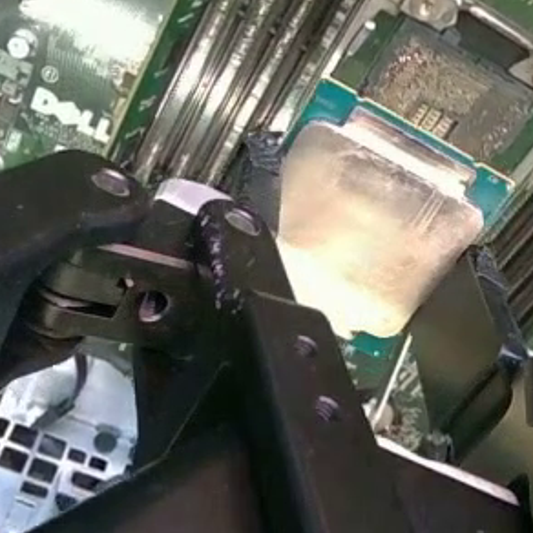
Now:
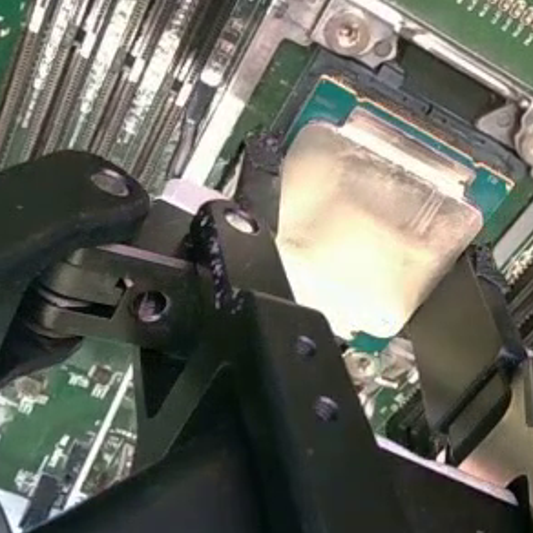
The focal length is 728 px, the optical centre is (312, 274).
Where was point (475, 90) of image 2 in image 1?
[509, 46]
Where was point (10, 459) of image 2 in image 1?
hidden
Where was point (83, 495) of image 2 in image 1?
hidden
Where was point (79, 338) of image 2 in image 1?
on the gripper
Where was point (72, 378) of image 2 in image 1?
hidden
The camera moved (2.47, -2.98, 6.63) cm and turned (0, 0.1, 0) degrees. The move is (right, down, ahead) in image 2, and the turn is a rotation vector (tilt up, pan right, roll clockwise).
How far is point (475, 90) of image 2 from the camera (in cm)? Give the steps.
In image 1: (509, 46)
Lens distortion: small
Corrected for the turn = (509, 46) rotated by (0, -0.1, 0) degrees = (508, 46)
Parallax in y = 46 - 90 = -44 px
Pixels from centre = 46 - 274 = -228 px
Depth = (focal length * move down - pixels from centre * move ahead) / parallax = (728 * (-2.98) - (-228) * 6.63) / (-44) = (-2169.44 - (-1511.64)) / (-44) = -657.8 / (-44) = 14.9 cm
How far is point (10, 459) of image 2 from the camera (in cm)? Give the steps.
In image 1: hidden, so can't triangulate
Depth by eye: about 21.7 cm
